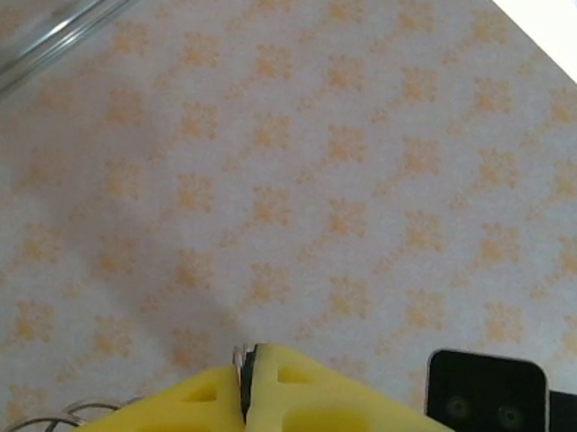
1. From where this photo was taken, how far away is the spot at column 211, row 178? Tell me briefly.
69.4 cm.
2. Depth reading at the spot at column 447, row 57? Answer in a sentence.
I'd estimate 73.8 cm.
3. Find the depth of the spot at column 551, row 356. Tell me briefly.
70.6 cm, roughly.
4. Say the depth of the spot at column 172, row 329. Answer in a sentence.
I'd say 66.8 cm.
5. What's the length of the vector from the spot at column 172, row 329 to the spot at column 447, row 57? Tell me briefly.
48.9 cm or so.
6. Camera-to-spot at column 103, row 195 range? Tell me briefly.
67.7 cm.
